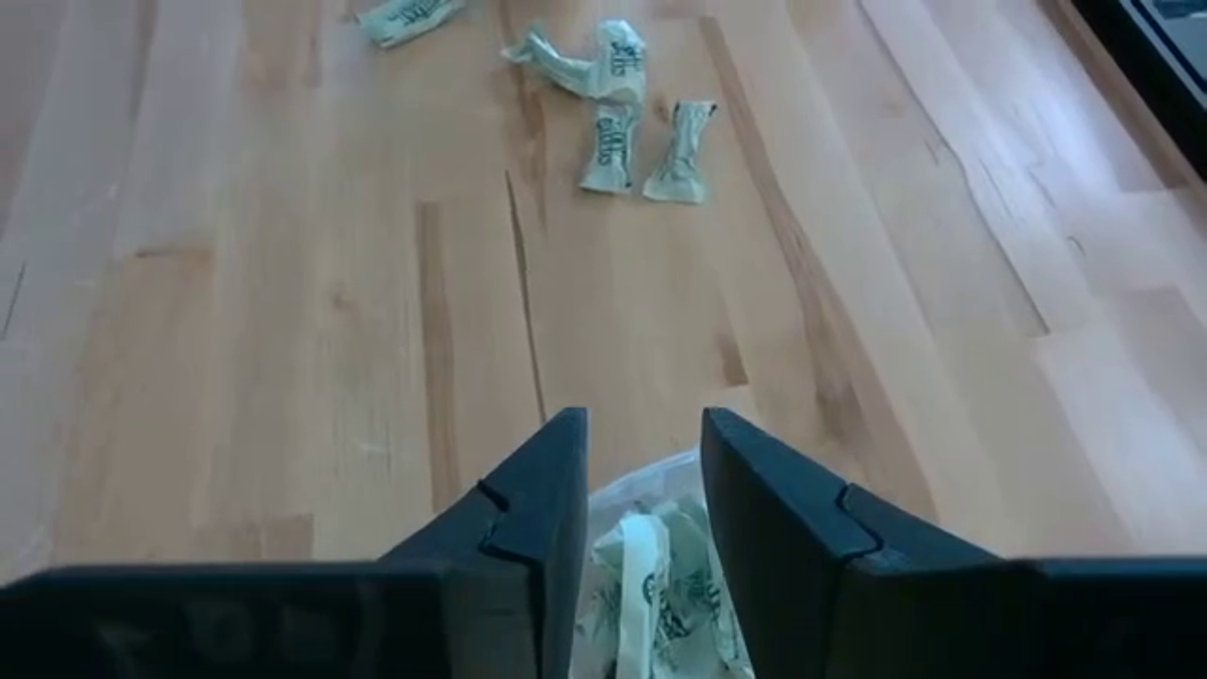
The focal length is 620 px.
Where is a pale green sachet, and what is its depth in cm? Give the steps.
Location: (676, 185)
Edge pixels: (674, 200), (684, 103)
Span in pixels = sqrt((684 - 674)^2 + (200 - 103)^2) = 98 px
Real span: about 4.9 cm
Distance = focal length * real span / span in pixels = 620 * 4.9 / 98 = 31.0 cm
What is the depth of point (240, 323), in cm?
25.4
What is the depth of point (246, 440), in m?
0.234
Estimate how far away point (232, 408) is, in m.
0.239
